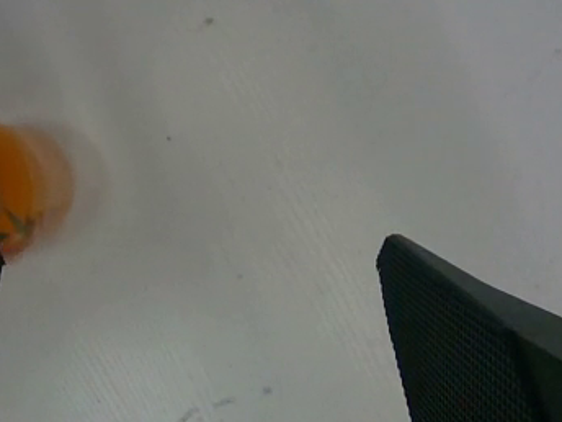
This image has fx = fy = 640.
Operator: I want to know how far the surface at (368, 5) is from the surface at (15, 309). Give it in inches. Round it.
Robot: 9
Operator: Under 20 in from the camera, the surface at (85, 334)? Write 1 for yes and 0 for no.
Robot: 1
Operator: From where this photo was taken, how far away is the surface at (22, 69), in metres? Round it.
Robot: 0.31
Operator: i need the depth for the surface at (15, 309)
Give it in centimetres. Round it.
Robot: 32
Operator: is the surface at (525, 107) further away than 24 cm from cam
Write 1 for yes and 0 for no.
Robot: 1
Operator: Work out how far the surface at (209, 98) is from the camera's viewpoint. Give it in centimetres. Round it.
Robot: 32
